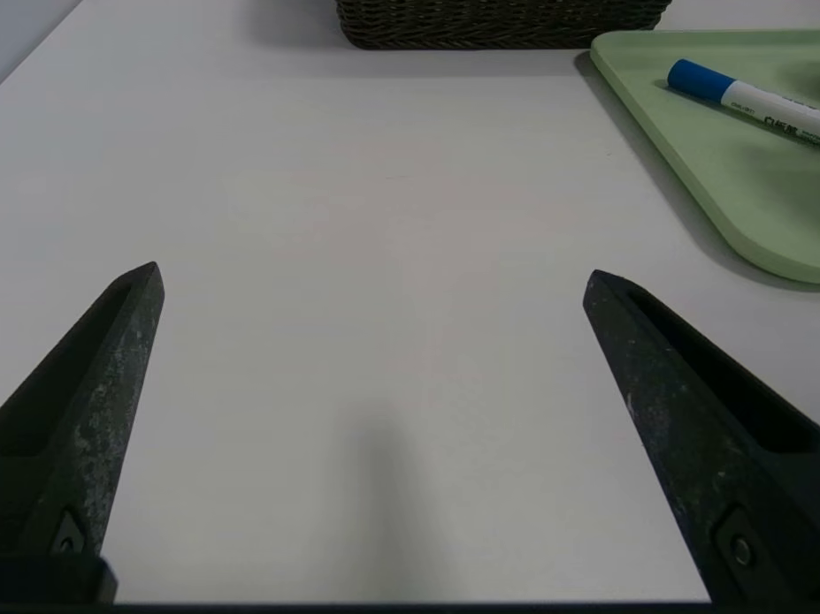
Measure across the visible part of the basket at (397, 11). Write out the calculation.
True span ≈ 23.5 cm
Edge pixels: (338, 13), (661, 13)
Apparent span = 661 − 338 = 323 px
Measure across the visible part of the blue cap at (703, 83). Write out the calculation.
True span ≈ 3.5 cm
Edge pixels: (669, 70), (723, 91)
Apparent span = √((723 − 669)² + (91 − 70)²) = 58 px
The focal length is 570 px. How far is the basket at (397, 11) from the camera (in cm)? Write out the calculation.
Distance = focal length × true span / apparent span = 570 × 23.5 / 323 = 41.5 cm
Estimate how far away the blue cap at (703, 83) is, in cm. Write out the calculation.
Distance = focal length × true span / apparent span = 570 × 3.5 / 58 = 34.4 cm
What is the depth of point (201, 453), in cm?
19.2
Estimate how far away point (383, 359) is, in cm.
21.9
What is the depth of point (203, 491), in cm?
18.2
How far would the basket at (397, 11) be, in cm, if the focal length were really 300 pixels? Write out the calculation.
Distance = focal length × true span / apparent span = 300 × 23.5 / 323 = 21.8 cm
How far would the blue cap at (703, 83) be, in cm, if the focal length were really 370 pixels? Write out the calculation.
Distance = focal length × true span / apparent span = 370 × 3.5 / 58 = 22.3 cm
